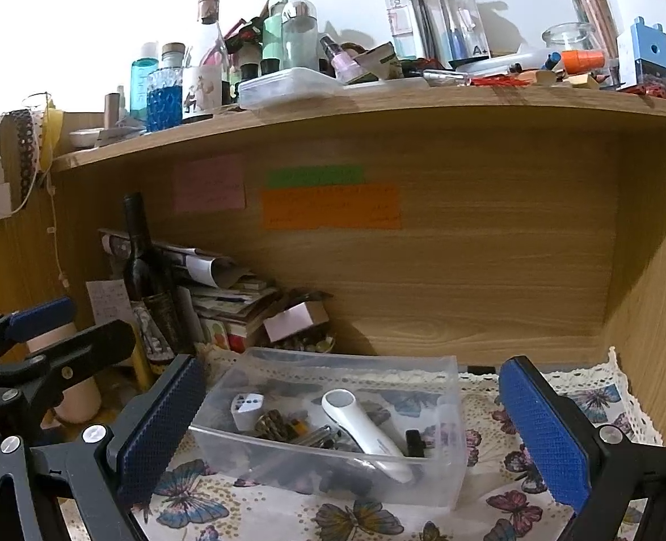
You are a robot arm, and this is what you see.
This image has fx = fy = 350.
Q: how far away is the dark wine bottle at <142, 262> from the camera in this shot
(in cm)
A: 40.3cm
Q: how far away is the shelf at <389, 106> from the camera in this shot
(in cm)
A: 22.8cm
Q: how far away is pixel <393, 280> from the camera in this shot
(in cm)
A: 49.7cm
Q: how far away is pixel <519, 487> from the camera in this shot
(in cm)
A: 25.4cm
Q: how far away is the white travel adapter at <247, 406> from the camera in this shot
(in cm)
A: 35.7cm
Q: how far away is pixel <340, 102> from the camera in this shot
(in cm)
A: 23.7cm
